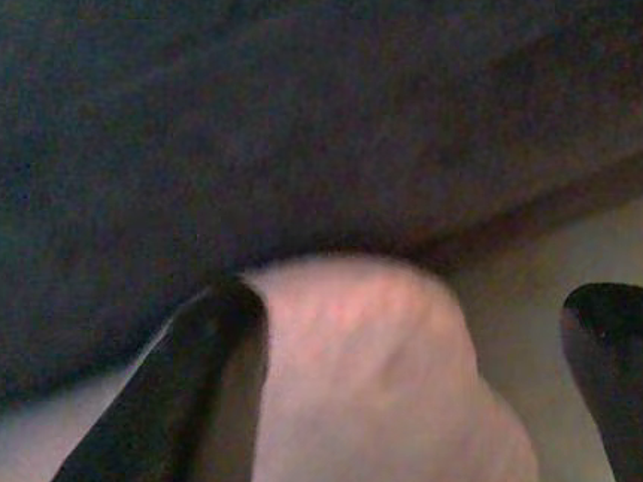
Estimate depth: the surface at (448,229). 0.239 metres.
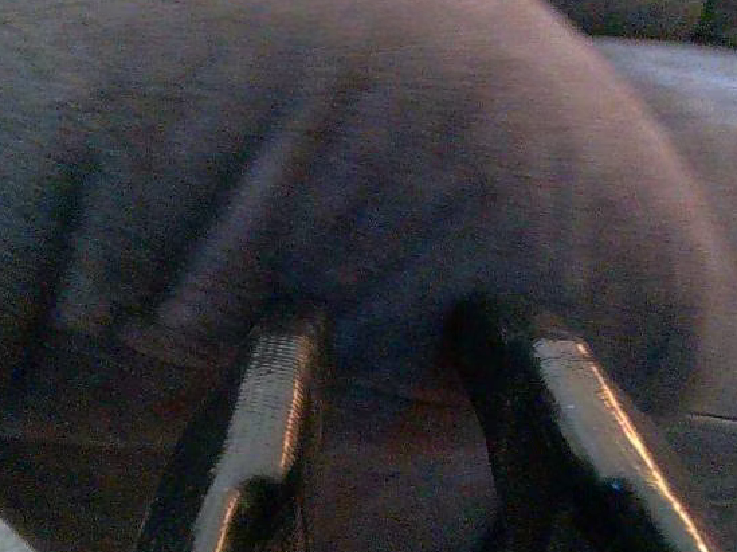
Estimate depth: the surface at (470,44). 0.100 metres.
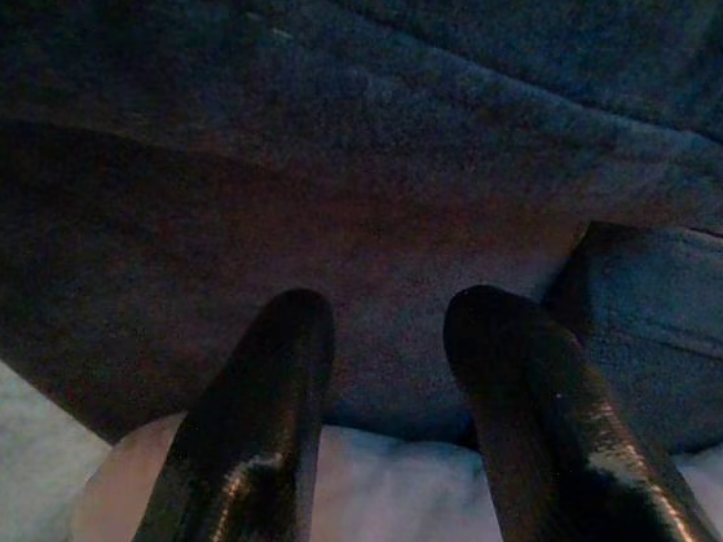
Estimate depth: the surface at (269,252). 0.164 metres.
